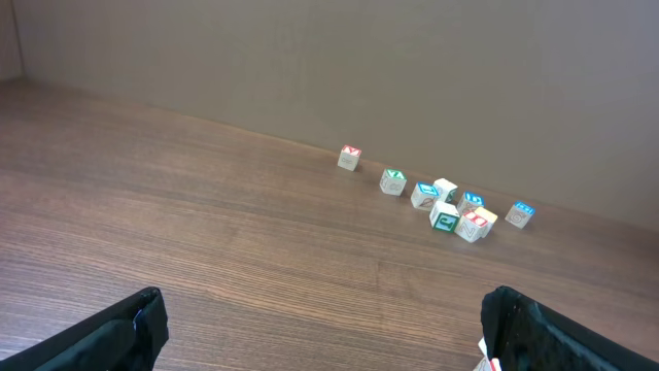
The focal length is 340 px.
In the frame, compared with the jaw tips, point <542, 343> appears lower.
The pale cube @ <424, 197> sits 509 millimetres from the camera.
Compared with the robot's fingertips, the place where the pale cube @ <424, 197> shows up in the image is higher.
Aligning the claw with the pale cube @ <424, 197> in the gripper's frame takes 142 millimetres right and 166 millimetres down.
